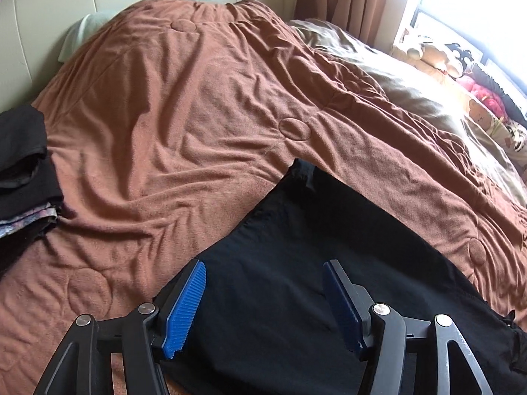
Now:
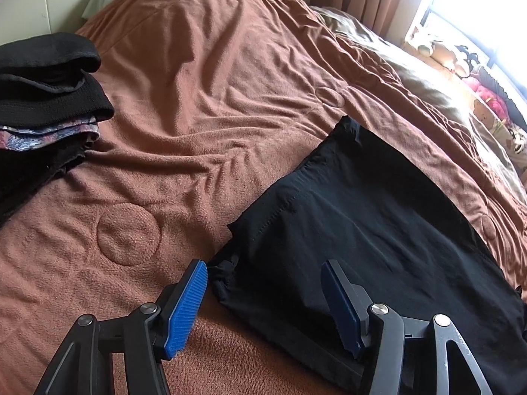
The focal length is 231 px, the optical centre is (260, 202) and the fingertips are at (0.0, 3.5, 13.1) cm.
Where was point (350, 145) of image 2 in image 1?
[300, 193]
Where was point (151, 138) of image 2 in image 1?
[106, 205]
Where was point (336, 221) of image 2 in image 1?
[265, 288]
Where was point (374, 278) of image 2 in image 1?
[307, 341]
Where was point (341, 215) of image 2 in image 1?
[274, 279]
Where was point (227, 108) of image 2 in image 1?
[180, 160]
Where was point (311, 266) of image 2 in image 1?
[229, 340]
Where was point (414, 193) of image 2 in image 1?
[376, 237]
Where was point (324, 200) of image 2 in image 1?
[257, 265]
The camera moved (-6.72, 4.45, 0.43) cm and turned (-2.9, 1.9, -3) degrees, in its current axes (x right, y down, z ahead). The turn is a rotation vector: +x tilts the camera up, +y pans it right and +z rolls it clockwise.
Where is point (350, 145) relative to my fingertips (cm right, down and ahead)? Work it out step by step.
Match in image 1: (300, 193)
Lens distortion: too large to triangulate
Estimated depth ≈ 25.0 cm
Right of the camera ≈ 10.5 cm
Down from the camera ≈ -6.7 cm
Offset = (right, down, depth) - fingertips = (10.5, -6.7, 25.0) - (0.0, 3.5, 13.1) = (10.5, -10.2, 11.9) cm
Is that point where the fingertips would close? no
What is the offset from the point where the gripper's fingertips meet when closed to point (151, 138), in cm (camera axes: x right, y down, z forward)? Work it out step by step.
Match in image 1: (106, 205)
Lens distortion: too large to triangulate
Estimated depth ≈ 19.6 cm
Right of the camera ≈ -10.3 cm
Down from the camera ≈ -6.1 cm
Offset = (right, down, depth) - fingertips = (-10.3, -6.1, 19.6) - (0.0, 3.5, 13.1) = (-10.3, -9.6, 6.5) cm
Is that point where the fingertips would close? no
